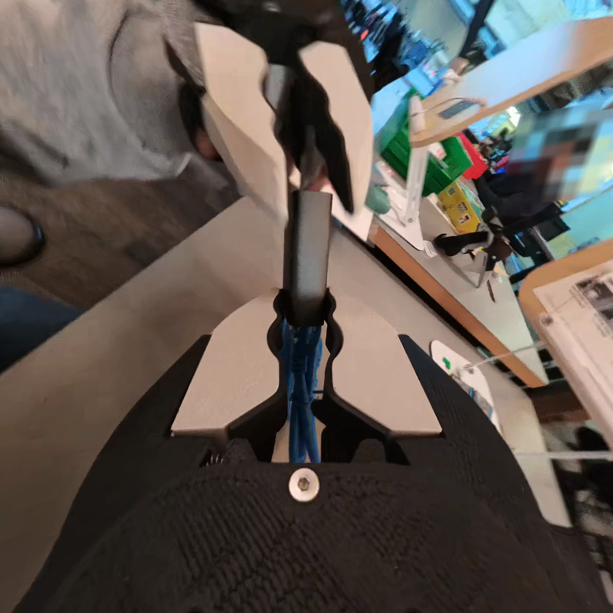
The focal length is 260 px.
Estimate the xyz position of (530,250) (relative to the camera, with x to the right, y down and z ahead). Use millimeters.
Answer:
(2101, -526, 2417)

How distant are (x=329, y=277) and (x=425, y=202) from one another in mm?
512

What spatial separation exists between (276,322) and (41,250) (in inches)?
42.97

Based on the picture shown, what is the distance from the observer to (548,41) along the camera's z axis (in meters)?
0.372

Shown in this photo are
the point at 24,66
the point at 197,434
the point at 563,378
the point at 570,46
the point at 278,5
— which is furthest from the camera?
the point at 563,378

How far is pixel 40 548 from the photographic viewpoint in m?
0.140

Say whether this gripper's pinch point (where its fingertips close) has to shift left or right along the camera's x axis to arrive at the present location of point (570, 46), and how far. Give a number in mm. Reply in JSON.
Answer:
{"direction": "right", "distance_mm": 314}

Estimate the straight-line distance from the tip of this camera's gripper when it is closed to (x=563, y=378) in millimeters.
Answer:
2573

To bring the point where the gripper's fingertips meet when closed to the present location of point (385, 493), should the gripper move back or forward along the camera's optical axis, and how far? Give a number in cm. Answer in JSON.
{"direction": "back", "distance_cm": 9.6}

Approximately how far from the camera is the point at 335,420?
73 millimetres

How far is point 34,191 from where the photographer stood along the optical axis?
872 millimetres

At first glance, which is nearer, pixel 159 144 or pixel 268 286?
pixel 159 144

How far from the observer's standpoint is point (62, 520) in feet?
0.486

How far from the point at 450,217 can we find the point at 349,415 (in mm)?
915

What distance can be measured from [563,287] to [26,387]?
0.562 metres

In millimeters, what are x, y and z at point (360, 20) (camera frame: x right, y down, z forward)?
(892, -4740, 4264)

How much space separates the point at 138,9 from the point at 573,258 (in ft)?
1.688

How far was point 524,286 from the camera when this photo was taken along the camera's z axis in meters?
0.374

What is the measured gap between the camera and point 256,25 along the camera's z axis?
0.119m

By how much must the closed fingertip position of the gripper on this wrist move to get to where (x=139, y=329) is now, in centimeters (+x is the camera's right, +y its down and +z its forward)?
(-14.0, 2.7, 7.2)

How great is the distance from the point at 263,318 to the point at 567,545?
61.6 centimetres

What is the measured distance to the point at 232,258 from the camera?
0.307 m

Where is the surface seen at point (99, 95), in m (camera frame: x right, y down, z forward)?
(-0.145, -0.148, 0.180)

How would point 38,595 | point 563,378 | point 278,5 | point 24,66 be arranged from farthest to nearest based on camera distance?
point 563,378, point 24,66, point 278,5, point 38,595

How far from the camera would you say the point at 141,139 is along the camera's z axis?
20.3 centimetres

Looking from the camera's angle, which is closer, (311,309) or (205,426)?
(205,426)

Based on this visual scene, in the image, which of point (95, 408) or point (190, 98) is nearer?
point (190, 98)
